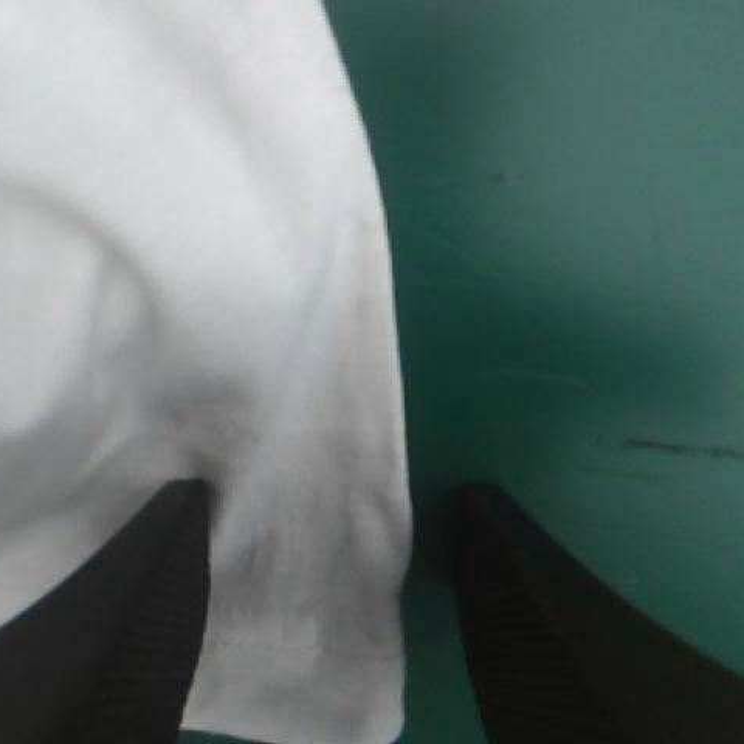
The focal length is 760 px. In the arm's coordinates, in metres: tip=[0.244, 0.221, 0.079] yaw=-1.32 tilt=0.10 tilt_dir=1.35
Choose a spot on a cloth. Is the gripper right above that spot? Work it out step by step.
Cloth: at (312, 622)
Spot straight below the gripper: (332, 537)
Error right in the picture ≈ -0.002 m
Error up in the picture ≈ -0.013 m
Picture right, in the arm's axes = (cos(yaw), sin(yaw)) = (cos(-1.32), sin(-1.32)) = (0.248, -0.969)
Picture up, in the arm's axes = (-sin(yaw), cos(yaw)) = (0.969, 0.248)
Move = error right × picture right + error up × picture up = -0.002 × (0.248, -0.969) + (-0.013) × (0.969, 0.248) = (-0.013, -0.001) m
Goal = tip + move = (0.244, 0.221) + (-0.013, -0.001) = (0.231, 0.220) m
Distance to move = √((-0.013)² + (-0.001)²) = 0.013 m
Lined up (within 0.02 m)? 0.013 < 0.02, so yes
